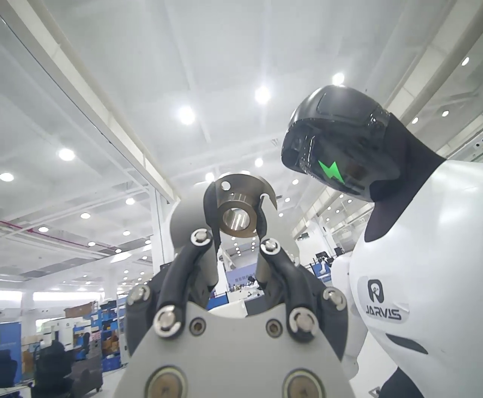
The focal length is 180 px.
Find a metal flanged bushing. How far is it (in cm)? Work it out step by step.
Position in the image: (239, 192)
Opposite edges: (244, 174), (249, 237)
Size in the image = √((249 − 244)² + (237 − 174)²) = 63 px
True size ≈ 4.8 cm
Depth = focal length × true size / size in the image = 180 × 4.8 / 63 = 13.7 cm
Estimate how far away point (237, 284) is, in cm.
708.4
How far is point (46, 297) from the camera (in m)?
5.393
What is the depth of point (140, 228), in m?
6.892
